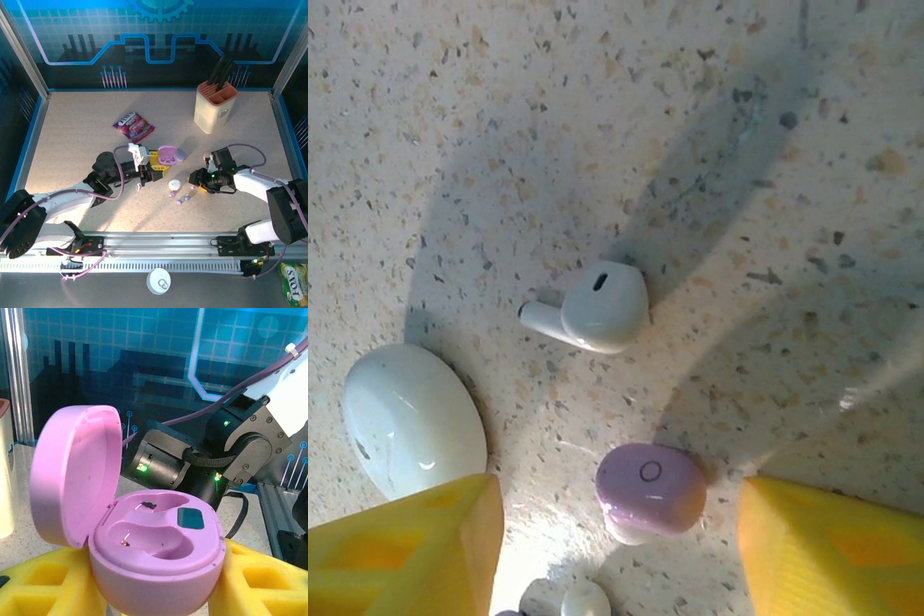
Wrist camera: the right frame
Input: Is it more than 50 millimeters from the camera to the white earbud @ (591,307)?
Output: Yep.
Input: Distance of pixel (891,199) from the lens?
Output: Pixel (891,199) sits about 65 millimeters away.
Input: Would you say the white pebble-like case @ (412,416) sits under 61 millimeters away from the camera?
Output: Nope.
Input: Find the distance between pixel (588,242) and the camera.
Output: Its depth is about 96 millimeters.
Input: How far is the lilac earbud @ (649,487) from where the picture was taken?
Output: Roughly 89 millimeters from the viewpoint.
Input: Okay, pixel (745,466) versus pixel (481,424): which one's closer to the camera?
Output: Pretty sure it's pixel (745,466).
